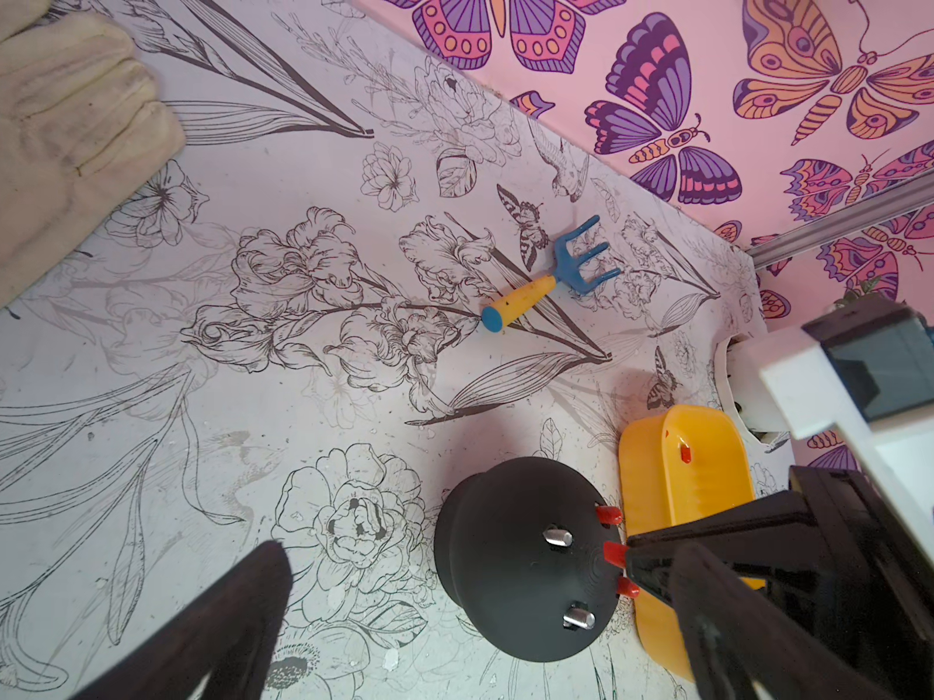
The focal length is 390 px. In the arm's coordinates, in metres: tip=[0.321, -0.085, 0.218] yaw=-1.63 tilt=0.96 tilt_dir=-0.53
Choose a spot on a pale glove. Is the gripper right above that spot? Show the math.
Pale glove: at (32, 140)
Going straight down, the gripper lands at: (309, 523)
Error right in the image ≈ -0.179 m
Error up in the image ≈ 0.195 m
Image right, in the arm's axes = (cos(yaw), sin(yaw)) = (cos(-1.63), sin(-1.63)) = (-0.059, -0.998)
Image up, in the arm's axes = (-sin(yaw), cos(yaw)) = (0.998, -0.059)
Move = error right · image right + error up · image up = -0.179 · (-0.059, -0.998) + 0.195 · (0.998, -0.059) = (0.205, 0.167) m
Target = tip + move = (0.321, -0.085) + (0.205, 0.167) = (0.526, 0.082) m
Length of the move = √(0.205² + 0.167²) = 0.264 m
Lined up (within 0.02 m)? 0.264 ≥ 0.02, so no
